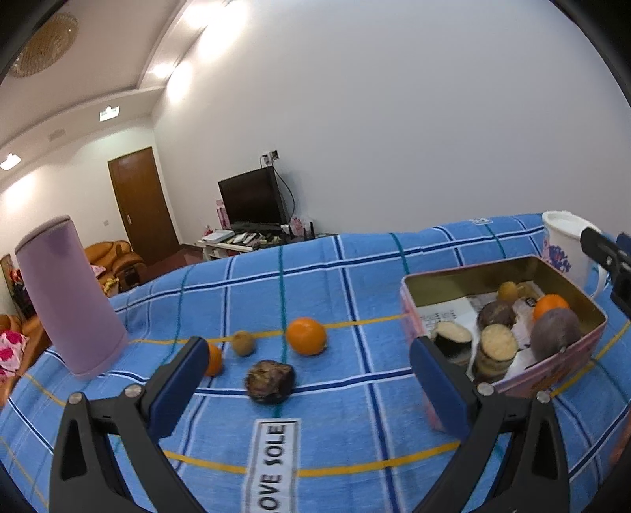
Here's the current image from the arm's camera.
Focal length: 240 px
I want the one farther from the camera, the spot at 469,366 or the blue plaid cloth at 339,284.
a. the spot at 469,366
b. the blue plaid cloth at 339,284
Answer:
b.
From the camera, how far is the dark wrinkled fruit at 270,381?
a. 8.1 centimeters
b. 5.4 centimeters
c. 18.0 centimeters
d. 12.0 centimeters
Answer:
c.
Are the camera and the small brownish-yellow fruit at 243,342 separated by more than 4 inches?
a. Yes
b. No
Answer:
a.
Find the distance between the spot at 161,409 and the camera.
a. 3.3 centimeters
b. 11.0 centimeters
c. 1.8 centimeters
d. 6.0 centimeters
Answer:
d.
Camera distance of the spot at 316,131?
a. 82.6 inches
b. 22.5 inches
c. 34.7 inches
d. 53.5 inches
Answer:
d.
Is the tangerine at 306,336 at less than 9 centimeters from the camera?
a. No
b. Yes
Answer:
a.
